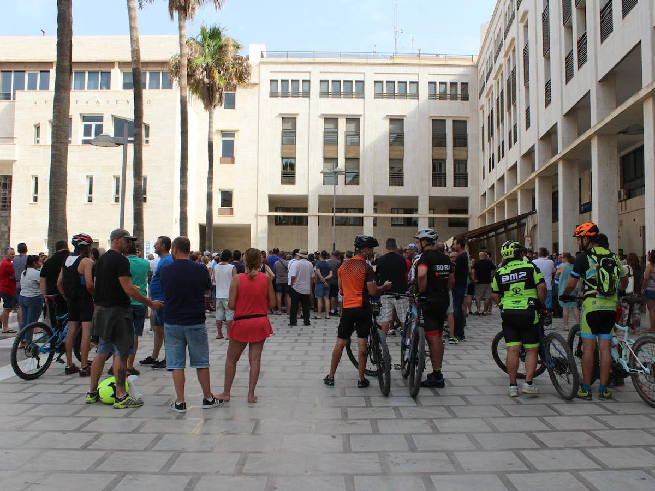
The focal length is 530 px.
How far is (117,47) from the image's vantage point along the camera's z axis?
35.5 metres

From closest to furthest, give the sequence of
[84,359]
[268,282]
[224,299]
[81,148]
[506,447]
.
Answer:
[506,447] → [268,282] → [84,359] → [224,299] → [81,148]

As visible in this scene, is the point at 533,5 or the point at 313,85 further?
the point at 313,85

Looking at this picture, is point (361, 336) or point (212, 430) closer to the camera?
point (212, 430)

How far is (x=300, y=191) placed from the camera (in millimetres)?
39841

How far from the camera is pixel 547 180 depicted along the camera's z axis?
22.7 m

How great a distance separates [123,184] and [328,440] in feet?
39.7

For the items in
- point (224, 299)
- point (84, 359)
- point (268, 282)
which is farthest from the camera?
point (224, 299)

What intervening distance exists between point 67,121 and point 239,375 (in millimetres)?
6959

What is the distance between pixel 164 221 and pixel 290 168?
11596 millimetres

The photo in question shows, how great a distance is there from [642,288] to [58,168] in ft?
41.1

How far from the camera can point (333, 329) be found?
42.4ft

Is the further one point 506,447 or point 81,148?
point 81,148

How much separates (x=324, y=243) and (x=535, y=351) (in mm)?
36415

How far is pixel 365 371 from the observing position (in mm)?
7208

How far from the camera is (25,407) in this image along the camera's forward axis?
5.72 m

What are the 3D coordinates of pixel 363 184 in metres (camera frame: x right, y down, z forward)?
(2.75, -4.60, 39.91)

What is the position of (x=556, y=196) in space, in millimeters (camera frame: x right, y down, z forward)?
(13357, -2852, 30549)

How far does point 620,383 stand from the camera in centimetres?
630

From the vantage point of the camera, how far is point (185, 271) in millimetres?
5607

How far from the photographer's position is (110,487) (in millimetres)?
3660

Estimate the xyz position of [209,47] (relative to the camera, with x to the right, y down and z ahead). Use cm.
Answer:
(-591, -990, 2662)

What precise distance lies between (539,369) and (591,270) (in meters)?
1.60
